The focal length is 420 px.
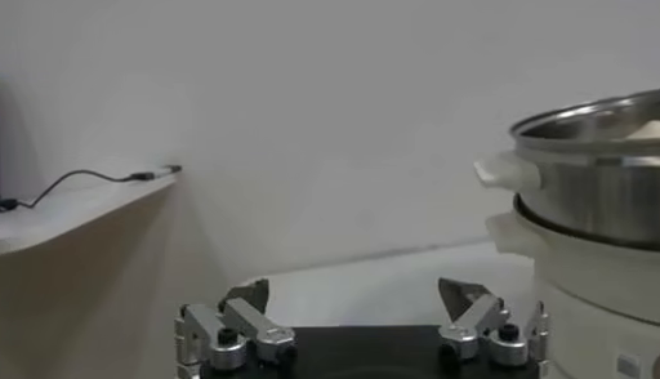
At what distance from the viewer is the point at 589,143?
0.925ft

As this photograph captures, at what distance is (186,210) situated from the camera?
2.495ft

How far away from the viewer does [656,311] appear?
0.920 feet

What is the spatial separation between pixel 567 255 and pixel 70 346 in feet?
3.026

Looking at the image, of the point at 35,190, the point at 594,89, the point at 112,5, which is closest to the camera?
the point at 594,89

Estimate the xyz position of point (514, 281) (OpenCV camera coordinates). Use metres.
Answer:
(0.246, 0.122, 0.560)

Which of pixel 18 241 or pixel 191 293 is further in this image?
pixel 191 293

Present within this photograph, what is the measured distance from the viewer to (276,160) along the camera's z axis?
28.47 inches

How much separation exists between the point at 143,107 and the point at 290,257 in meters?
0.364

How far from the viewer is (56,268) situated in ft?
2.677

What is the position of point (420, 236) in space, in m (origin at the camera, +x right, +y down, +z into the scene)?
(0.156, 0.080, 0.727)

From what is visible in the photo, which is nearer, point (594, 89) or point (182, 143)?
point (594, 89)

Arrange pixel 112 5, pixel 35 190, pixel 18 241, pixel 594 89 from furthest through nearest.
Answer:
pixel 35 190
pixel 112 5
pixel 594 89
pixel 18 241

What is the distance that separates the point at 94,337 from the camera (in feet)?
2.761

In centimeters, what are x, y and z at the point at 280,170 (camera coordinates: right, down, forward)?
(-8.5, -3.2, 72.6)

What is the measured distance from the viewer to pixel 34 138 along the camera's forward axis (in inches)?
30.05

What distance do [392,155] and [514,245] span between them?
1.174 ft

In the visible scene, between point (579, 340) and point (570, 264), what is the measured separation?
0.066 m

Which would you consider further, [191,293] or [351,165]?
[191,293]

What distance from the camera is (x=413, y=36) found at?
0.656 m

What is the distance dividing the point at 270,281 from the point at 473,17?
0.535 metres

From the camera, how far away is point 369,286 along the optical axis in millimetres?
632

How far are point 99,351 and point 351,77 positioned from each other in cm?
72.7
